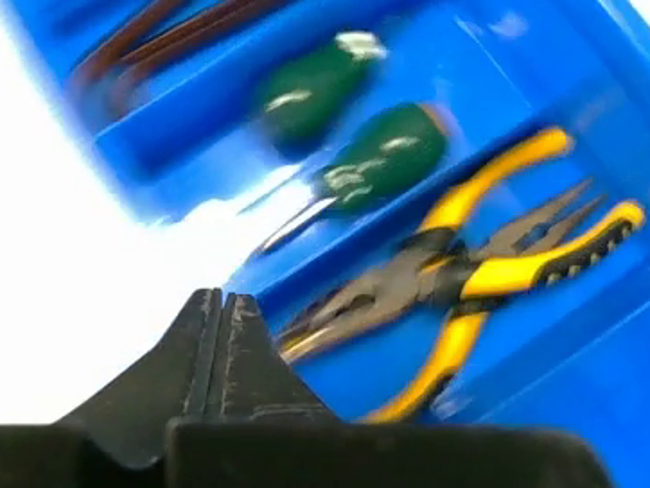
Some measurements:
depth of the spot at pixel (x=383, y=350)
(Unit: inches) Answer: 12.3 in.
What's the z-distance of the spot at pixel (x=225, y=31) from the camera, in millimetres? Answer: 327 mm.
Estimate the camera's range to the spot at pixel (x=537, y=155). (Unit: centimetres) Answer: 32.5 cm.
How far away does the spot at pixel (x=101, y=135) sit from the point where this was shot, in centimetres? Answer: 25.8 cm.
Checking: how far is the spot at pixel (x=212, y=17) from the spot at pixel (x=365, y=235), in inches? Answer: 5.0 in.
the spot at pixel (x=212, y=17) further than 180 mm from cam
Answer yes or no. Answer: Yes.
